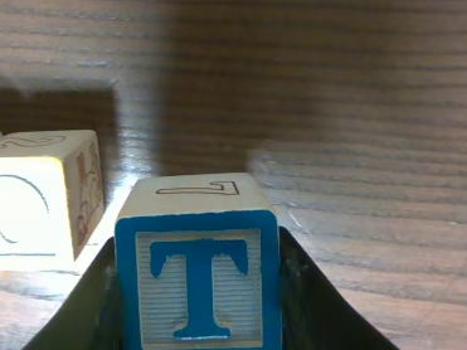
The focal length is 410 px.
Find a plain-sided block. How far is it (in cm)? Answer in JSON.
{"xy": [24, 181], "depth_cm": 9.9}
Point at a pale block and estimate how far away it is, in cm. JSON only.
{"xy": [198, 249], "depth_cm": 7.4}
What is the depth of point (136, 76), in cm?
12.2
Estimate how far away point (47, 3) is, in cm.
12.0
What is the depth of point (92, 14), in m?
0.120
